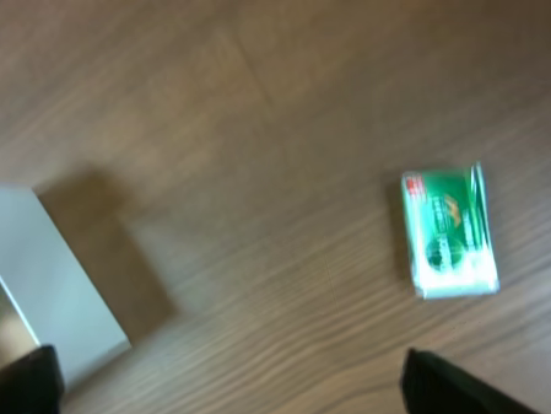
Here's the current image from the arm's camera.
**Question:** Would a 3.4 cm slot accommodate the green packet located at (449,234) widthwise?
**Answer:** nope

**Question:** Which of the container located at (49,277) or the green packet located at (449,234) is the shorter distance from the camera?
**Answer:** green packet

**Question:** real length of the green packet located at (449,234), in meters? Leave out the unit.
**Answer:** 0.096

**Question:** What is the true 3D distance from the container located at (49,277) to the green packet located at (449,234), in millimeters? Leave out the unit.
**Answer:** 330

